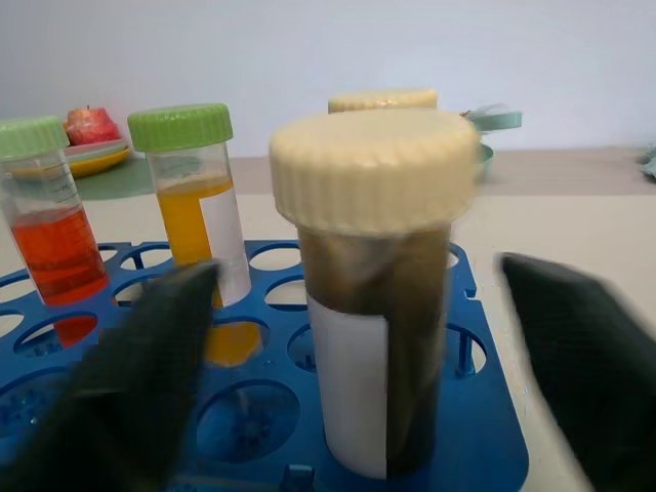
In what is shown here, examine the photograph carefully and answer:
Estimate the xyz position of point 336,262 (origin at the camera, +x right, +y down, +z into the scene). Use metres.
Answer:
(0.003, 0.003, 0.072)

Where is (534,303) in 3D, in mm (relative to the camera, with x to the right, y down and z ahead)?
(44, 12, 82)

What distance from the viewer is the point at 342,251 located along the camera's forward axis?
2.76 inches

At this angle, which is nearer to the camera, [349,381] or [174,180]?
[349,381]

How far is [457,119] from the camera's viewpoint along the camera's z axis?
0.220 ft

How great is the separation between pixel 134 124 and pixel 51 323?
3.57 inches

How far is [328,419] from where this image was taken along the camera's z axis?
0.09m

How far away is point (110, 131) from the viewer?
646mm

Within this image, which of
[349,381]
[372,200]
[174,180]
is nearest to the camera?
[372,200]

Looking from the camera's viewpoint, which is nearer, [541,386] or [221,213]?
[541,386]

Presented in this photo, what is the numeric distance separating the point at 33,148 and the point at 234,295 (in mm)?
92

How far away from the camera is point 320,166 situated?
6.2 centimetres

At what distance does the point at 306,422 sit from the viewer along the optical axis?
0.343ft

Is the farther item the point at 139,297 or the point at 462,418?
the point at 462,418

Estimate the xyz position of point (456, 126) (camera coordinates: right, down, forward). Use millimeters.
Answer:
(22, -19, 64)

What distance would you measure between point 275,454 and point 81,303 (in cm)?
11.9

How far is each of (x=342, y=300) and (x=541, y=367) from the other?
0.04m

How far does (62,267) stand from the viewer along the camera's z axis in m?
0.17

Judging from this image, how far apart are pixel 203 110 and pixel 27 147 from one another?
6.9 centimetres

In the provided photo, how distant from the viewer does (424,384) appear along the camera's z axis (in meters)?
0.09

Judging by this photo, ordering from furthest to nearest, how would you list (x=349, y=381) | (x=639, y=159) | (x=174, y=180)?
(x=639, y=159) > (x=174, y=180) > (x=349, y=381)

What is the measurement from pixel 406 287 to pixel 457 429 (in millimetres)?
49

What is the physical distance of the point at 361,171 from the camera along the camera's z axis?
0.06m
